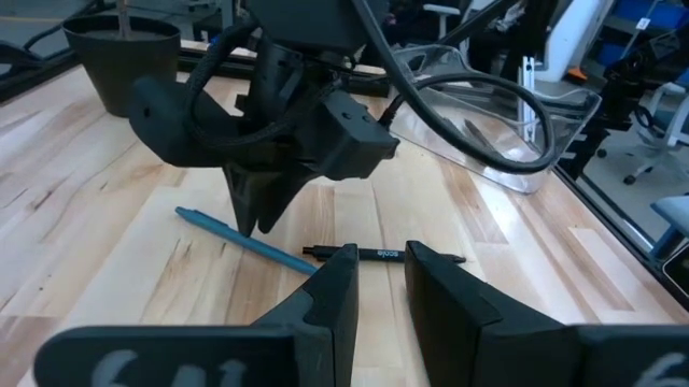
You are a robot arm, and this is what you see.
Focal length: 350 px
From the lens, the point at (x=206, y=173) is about thirty-seven centimetres away.
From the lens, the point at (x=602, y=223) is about forty-one centimetres away.
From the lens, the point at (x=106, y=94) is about forty-two centimetres away.
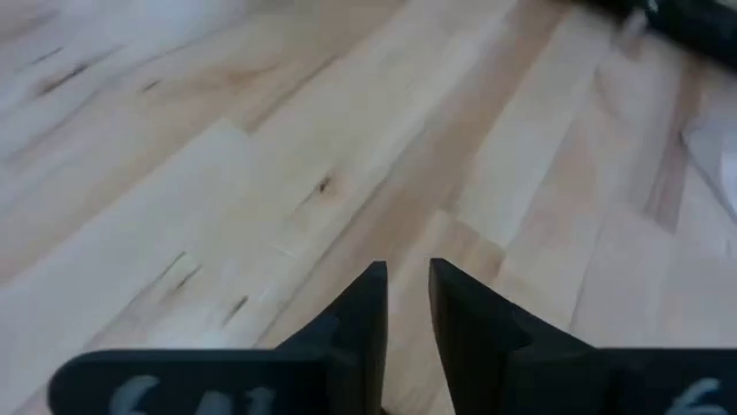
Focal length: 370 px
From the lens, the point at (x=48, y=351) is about fifteen centimetres away.
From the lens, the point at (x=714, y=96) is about thirty-one centimetres away.
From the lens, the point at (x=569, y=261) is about twenty-one centimetres away.
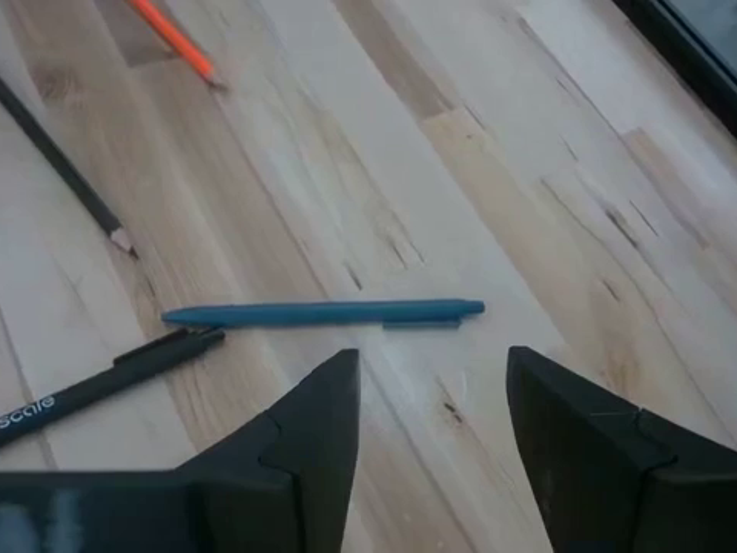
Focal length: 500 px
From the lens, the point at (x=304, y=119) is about twenty-seven centimetres away.
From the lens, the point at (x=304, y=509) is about six centimetres away.
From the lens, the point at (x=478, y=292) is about twenty-five centimetres away.
